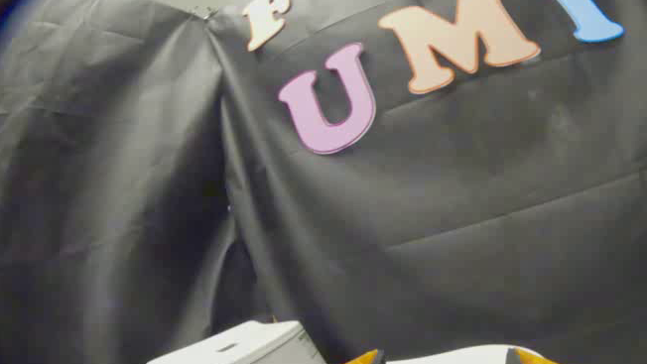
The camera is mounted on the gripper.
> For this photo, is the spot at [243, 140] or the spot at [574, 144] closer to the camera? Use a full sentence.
Comparing how far the spot at [243, 140] and the spot at [574, 144] are from the camera, the nearer is the spot at [574, 144].
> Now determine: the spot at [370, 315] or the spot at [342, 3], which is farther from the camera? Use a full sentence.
Of the spot at [370, 315] and the spot at [342, 3], the more distant from the viewpoint is the spot at [342, 3].
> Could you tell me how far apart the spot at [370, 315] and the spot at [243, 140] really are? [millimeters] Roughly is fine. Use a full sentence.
The actual distance between the spot at [370, 315] and the spot at [243, 140] is close to 749 mm.
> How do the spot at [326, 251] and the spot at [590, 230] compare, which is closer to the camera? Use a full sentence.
Looking at the spot at [326, 251] and the spot at [590, 230], the camera sits closer to the spot at [590, 230].
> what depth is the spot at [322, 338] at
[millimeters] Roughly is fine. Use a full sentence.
Looking through the camera, the spot at [322, 338] is about 828 mm away.
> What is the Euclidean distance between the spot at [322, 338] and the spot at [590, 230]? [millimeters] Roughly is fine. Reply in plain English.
Straight-line distance, the spot at [322, 338] to the spot at [590, 230]: 784 mm.
